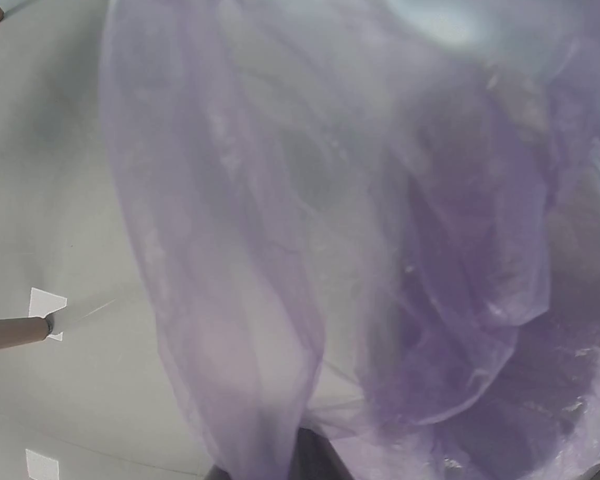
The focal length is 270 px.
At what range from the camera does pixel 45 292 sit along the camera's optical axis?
0.737ft

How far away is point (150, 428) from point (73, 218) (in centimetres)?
25.6

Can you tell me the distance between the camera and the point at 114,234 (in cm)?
25.6

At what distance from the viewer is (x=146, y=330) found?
0.25 meters

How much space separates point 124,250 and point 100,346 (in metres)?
0.11

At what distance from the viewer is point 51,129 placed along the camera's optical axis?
245 mm

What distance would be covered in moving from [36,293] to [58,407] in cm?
13.7

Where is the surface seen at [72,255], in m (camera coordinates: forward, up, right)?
(0.240, -0.012, -0.251)

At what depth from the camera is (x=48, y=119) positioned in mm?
244

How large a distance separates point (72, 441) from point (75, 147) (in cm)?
35.7

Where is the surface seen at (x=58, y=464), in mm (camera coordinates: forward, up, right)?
(184, -273, -293)

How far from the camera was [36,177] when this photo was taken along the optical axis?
235 mm

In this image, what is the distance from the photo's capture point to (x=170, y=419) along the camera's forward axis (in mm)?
242

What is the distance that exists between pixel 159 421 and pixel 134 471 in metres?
0.08

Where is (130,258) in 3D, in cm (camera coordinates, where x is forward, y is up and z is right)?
(25.5, -1.7, -17.9)

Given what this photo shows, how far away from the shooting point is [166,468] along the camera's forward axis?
0.23 meters

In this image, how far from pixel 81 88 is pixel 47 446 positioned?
459 millimetres

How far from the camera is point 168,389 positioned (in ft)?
0.81
